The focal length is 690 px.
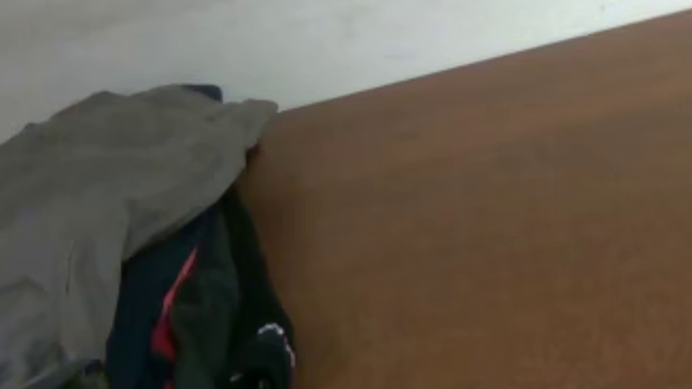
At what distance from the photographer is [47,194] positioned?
432 mm

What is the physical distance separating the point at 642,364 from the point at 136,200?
28.2 cm

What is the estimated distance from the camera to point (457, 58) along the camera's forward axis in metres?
0.612

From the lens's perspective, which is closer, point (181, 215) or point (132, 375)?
point (132, 375)

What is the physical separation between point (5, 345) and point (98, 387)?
26.1cm

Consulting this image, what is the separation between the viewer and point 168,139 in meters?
0.493

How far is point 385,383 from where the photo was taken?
33.0 centimetres

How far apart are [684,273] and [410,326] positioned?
0.139 metres

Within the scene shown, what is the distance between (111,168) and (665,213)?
1.092 feet

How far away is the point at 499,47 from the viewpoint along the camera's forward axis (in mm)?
603

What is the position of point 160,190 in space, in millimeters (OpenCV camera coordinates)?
(-108, -3, 434)

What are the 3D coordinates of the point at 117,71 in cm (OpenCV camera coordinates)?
(-20.0, -11.1, 64.7)

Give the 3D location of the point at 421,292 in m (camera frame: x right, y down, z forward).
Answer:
(0.042, 0.052, 0.374)

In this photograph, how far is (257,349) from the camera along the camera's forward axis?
13.45 inches

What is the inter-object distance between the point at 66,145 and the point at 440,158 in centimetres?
26.0

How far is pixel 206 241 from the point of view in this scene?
1.411 ft

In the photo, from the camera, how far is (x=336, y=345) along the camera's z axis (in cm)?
36.4

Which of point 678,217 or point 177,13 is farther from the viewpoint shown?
point 177,13

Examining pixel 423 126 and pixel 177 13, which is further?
pixel 177 13

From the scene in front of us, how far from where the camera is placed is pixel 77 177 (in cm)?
44.8

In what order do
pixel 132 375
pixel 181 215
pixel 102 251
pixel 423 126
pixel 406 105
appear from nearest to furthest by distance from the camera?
1. pixel 132 375
2. pixel 102 251
3. pixel 181 215
4. pixel 423 126
5. pixel 406 105

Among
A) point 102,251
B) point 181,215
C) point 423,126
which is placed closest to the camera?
point 102,251

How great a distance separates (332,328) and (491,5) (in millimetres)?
340
